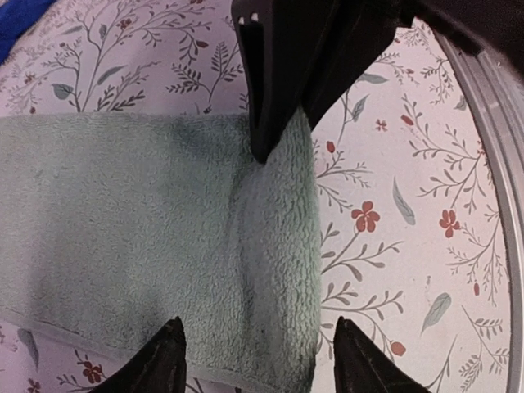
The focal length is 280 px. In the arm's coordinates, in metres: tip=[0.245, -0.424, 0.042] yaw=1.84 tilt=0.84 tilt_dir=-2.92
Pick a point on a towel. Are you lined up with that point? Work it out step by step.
Towel: at (142, 220)
Spot straight below the gripper: (260, 333)
Gap right in the picture ≈ -0.060 m
Gap up in the picture ≈ 0.052 m
Picture right, in the arm's axes = (cos(yaw), sin(yaw)) = (cos(1.84), sin(1.84)) = (-0.266, 0.964)
Picture up, in the arm's axes = (-sin(yaw), cos(yaw)) = (-0.964, -0.266)
Move = gap right * picture right + gap up * picture up = -0.060 * (-0.266, 0.964) + 0.052 * (-0.964, -0.266) = (-0.034, -0.072) m
Goal = tip + move = (0.245, -0.424) + (-0.034, -0.072) = (0.211, -0.496) m
Distance to move = sqrt((-0.034)^2 + (-0.072)^2) = 0.080 m
Lined up (within 0.02 m)? 0.080 >= 0.02, so no
